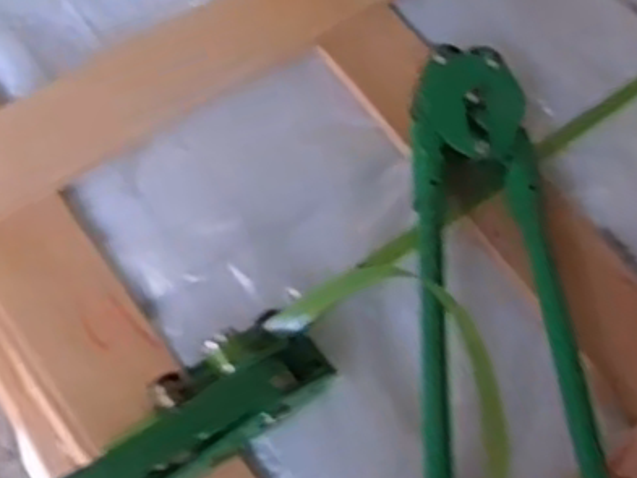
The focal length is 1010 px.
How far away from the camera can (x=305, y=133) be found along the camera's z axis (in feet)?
2.730

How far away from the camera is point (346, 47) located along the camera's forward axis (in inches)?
33.91

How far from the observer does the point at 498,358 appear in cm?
75.5

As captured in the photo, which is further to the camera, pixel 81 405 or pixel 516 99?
pixel 516 99

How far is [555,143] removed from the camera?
0.850 metres

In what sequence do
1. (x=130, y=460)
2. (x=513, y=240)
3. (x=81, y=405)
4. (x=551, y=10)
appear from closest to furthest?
1. (x=130, y=460)
2. (x=81, y=405)
3. (x=513, y=240)
4. (x=551, y=10)

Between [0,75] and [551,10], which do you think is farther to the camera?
[551,10]

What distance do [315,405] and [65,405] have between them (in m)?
0.176

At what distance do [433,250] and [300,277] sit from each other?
0.103 metres

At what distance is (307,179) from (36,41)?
25.6 cm

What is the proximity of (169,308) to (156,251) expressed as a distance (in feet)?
0.155

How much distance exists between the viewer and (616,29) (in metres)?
0.911

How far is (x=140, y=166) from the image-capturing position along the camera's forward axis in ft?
2.609

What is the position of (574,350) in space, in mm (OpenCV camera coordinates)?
(189, 82, 763)

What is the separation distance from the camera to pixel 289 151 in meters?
0.825

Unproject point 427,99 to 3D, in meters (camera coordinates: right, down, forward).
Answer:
(0.087, -0.112, 0.808)

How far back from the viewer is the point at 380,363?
0.756m

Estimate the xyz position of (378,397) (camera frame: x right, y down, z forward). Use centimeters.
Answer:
(4.3, 11.3, 73.8)

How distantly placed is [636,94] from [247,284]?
0.382 metres

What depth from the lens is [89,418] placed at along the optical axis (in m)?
0.709

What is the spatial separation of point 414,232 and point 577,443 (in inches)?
7.46

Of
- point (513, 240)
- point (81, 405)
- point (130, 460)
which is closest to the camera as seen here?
point (130, 460)
